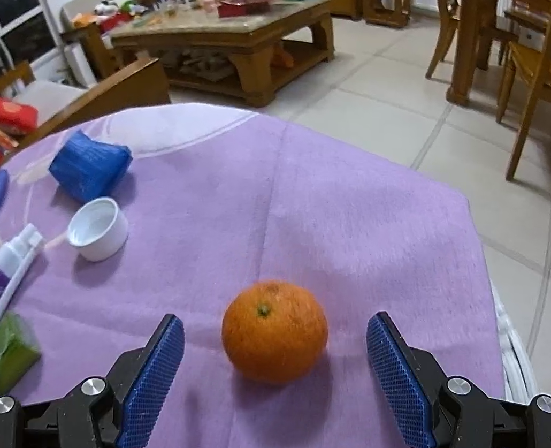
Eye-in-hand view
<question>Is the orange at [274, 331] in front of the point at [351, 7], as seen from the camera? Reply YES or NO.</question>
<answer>YES.</answer>
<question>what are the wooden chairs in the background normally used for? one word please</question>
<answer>sitting</answer>
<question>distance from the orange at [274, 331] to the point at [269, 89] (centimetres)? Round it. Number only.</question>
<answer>170</answer>
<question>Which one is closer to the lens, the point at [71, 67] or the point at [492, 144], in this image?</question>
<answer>point at [492, 144]</answer>
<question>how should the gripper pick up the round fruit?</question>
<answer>gently, so it doesn't get squashed</answer>
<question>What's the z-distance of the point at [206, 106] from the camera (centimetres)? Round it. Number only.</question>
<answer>25</answer>
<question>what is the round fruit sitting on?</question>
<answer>a light purple cloth</answer>
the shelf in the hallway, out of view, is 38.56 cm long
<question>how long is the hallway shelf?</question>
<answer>38.56 cm</answer>
